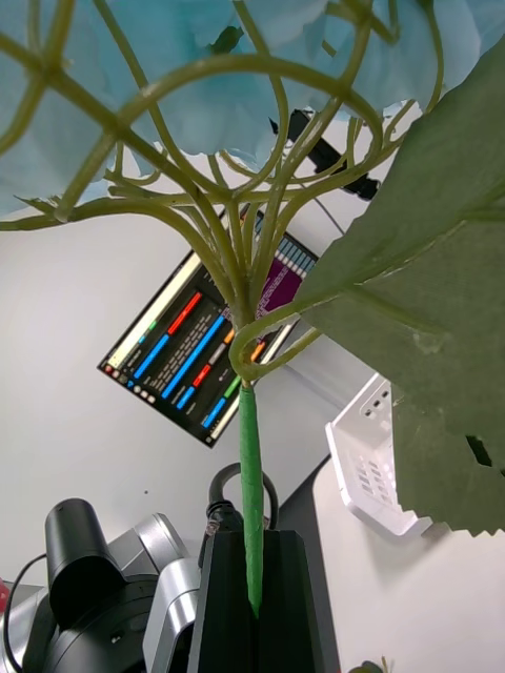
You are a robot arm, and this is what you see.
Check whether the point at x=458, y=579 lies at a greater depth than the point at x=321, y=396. no
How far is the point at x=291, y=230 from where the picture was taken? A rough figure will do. 2.3m.
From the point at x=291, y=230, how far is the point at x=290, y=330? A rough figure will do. 0.6m or so.
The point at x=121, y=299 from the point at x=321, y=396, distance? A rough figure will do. The distance is about 1.3m.
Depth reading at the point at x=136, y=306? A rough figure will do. Depth: 2.2m.
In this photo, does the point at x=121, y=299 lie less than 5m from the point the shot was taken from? yes
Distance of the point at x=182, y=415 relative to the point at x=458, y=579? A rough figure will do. Looks like 1.6m.
